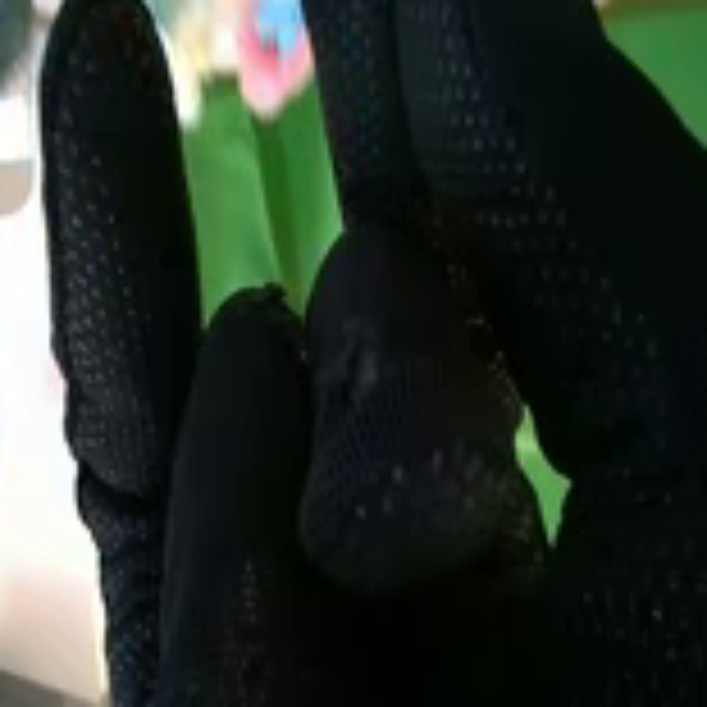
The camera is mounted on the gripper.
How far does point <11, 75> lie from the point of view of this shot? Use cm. Around 20.9 cm.
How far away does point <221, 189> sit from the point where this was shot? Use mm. Around 853 mm.
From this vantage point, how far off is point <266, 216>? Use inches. Around 33.3 in.
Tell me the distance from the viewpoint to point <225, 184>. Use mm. Around 851 mm.
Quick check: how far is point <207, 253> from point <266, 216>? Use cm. Around 11.4 cm.
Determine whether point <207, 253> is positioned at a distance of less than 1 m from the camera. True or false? True.
